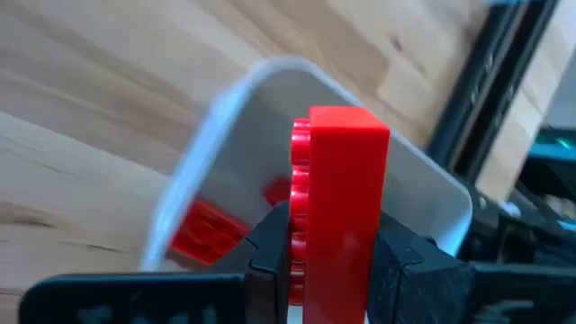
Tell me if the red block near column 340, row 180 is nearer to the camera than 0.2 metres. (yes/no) Yes.
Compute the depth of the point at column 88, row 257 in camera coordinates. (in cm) The depth is 18.1 centimetres.
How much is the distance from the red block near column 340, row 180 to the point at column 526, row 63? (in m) About 0.369 metres.
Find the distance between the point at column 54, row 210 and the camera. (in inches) The point at column 54, row 210 sits about 6.6 inches away.
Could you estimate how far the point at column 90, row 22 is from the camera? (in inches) Looks like 6.3 inches.
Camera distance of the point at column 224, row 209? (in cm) It's roughly 21.3 centimetres from the lens.
